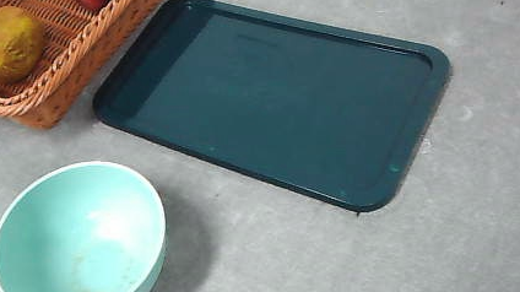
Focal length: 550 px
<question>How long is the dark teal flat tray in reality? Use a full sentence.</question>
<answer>Based on the photo, the length of the dark teal flat tray is estimated at 26.9 cm.</answer>
